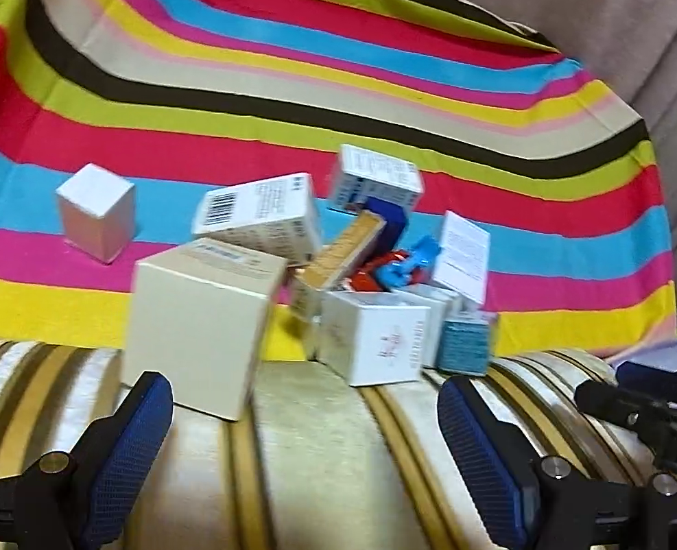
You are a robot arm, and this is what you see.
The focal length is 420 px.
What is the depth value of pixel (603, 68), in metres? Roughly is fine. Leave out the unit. 0.60
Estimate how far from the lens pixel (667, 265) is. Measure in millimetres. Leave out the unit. 416
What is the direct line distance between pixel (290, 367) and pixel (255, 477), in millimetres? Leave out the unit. 82
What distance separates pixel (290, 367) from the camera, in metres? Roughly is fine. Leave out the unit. 0.21
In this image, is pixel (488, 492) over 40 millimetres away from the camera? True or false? True
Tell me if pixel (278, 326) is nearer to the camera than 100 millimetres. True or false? False
